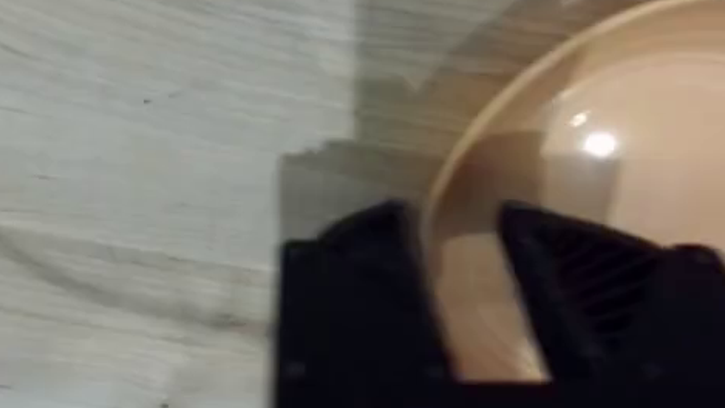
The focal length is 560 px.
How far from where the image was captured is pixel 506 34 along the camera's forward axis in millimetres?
193

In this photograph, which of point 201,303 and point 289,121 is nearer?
point 289,121

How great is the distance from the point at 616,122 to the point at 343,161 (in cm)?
10.1

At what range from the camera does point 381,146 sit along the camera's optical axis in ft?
0.669

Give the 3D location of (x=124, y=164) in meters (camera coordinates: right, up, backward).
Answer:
(-0.086, 0.014, -0.198)

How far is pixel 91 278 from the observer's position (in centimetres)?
21.4

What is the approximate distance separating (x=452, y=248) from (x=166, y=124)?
0.111 m

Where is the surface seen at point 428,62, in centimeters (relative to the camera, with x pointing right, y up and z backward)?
(2.3, 4.9, -19.4)

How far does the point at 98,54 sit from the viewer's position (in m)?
0.183

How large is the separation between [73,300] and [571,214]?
0.631 ft

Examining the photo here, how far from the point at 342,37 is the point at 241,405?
0.160 m

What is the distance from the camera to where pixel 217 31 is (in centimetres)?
18.4

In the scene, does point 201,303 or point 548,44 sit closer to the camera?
point 548,44

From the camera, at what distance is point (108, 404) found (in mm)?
237

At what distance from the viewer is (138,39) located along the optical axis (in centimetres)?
18.3

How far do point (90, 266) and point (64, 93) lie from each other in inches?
2.65

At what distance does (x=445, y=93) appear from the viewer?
0.199 meters

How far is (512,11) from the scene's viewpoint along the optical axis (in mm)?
191

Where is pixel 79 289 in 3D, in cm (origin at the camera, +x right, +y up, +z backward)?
(-11.1, -3.4, -21.5)

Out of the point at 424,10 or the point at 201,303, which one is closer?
the point at 424,10

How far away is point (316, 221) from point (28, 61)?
0.375 feet
